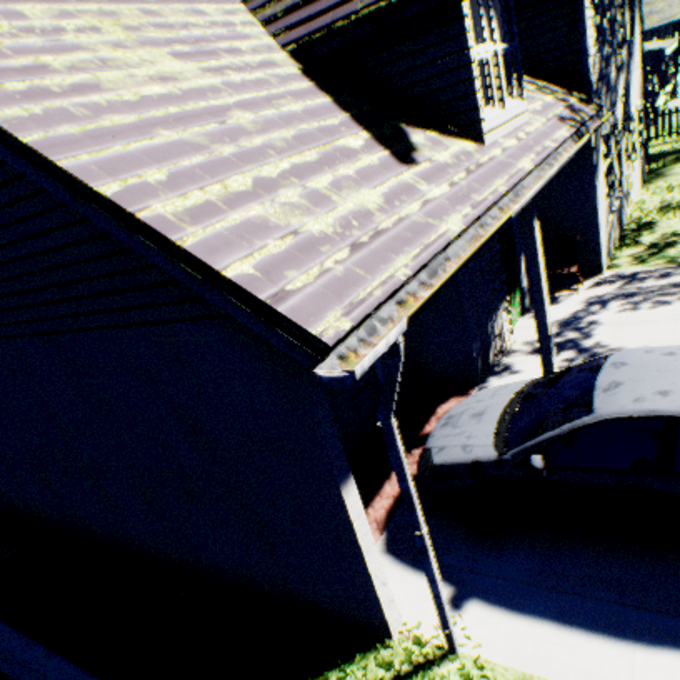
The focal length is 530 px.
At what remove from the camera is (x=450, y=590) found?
212 inches

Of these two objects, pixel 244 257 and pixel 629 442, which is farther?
pixel 629 442

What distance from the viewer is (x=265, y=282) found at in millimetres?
3306

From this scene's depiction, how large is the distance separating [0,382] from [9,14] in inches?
167

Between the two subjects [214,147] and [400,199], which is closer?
[214,147]

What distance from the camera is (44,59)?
4637 millimetres

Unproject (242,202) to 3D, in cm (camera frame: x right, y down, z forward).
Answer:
(-71, -97, 392)

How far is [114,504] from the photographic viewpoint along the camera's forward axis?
694 centimetres

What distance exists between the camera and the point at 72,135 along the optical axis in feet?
12.7

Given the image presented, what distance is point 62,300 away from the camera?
207 inches

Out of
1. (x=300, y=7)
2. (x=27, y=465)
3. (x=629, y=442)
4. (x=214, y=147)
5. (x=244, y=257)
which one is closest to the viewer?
(x=244, y=257)

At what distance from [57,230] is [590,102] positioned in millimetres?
9992

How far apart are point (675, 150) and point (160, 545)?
24.1 meters

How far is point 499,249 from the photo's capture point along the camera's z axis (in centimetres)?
965

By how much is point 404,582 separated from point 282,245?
13.1ft

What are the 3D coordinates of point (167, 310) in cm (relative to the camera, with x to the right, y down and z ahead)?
(-145, -23, 448)

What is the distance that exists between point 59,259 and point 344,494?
336cm

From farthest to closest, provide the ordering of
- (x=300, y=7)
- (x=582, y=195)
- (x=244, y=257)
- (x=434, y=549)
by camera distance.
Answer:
(x=582, y=195), (x=300, y=7), (x=434, y=549), (x=244, y=257)

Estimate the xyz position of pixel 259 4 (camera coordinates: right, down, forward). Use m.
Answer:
(-1.11, -4.54, 7.67)

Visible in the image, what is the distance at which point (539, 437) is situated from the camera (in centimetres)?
528

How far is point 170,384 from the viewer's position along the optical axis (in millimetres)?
4956

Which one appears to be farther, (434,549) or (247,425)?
(434,549)

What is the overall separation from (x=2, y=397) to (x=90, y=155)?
4.92 meters
